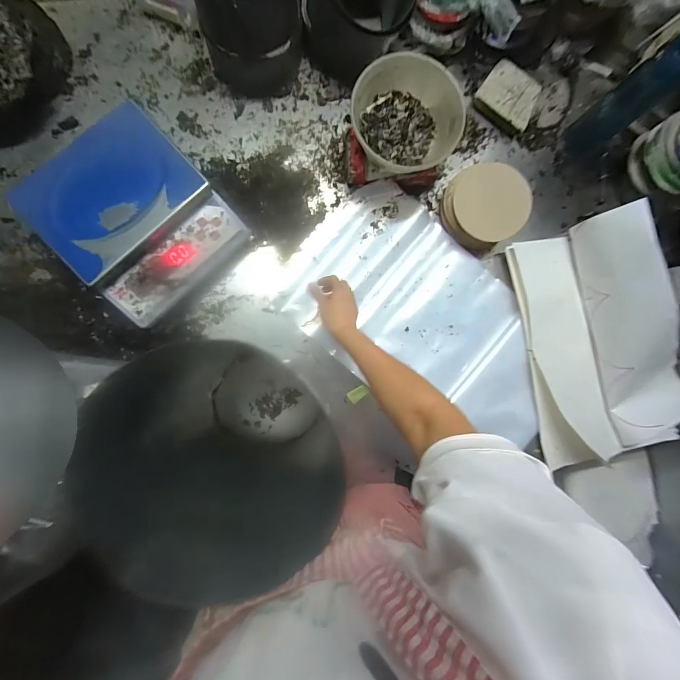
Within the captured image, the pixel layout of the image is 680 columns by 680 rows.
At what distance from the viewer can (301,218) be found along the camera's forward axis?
2.466 feet

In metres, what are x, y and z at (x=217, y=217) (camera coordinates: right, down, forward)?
(-0.230, -0.229, 0.665)

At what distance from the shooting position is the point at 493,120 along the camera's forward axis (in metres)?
0.799

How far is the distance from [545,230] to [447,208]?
0.245m

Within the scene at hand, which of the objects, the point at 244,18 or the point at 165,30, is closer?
the point at 244,18

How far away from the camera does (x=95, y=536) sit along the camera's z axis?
37.2 centimetres

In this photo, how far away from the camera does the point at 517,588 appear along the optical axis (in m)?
0.193

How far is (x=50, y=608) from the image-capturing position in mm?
535

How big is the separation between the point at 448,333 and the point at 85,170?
0.737m

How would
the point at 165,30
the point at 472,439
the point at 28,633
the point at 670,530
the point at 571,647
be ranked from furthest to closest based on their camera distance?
1. the point at 670,530
2. the point at 165,30
3. the point at 28,633
4. the point at 472,439
5. the point at 571,647

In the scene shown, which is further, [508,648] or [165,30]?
[165,30]

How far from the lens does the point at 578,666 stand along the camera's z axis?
0.537ft

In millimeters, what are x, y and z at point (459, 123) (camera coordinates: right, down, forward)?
(212, -384, 630)

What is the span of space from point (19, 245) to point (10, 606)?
618 mm

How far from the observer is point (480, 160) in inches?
30.81

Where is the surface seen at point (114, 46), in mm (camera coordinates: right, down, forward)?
(-460, -598, 722)

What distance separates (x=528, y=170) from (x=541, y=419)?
549 millimetres

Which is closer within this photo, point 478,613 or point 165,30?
point 478,613

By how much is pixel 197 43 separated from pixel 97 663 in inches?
51.42

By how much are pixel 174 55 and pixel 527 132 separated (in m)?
0.771

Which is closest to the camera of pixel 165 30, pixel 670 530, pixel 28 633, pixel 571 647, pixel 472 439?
pixel 571 647

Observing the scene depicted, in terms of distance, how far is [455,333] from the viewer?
0.760 m

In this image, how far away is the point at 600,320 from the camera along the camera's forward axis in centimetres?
75.5
